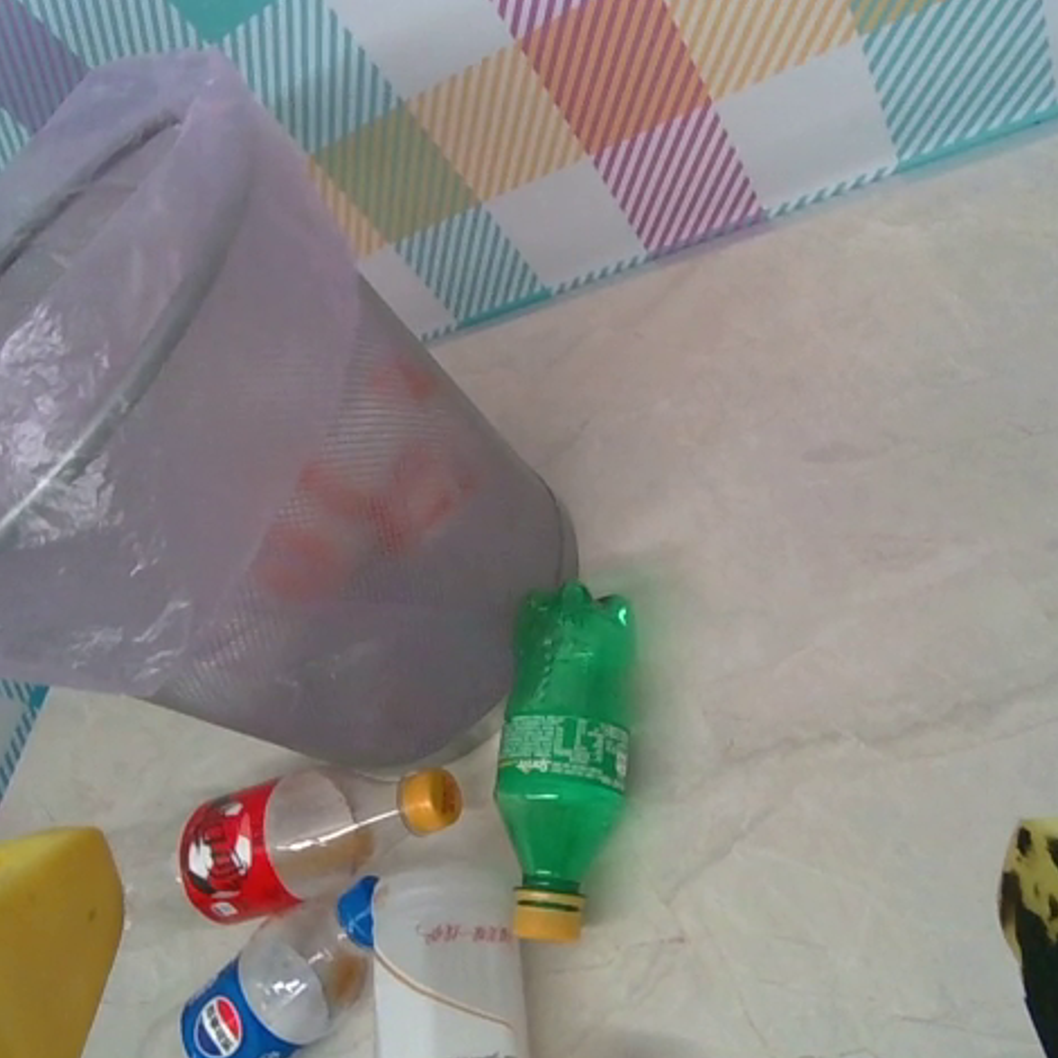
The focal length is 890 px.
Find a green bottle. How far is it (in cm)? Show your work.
Position in the image: (566, 723)
Edges: (549, 939), (575, 584)
Size in pixels = √((575 − 549)² + (939 − 584)²) = 356 px
Actual size ≈ 16.0 cm
Distance from the camera = focal length × actual size / size in pixels = 890 × 16.0 / 356 = 40.0 cm
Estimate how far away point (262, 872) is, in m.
0.447
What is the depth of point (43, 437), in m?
0.265
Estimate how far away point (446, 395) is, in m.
0.436
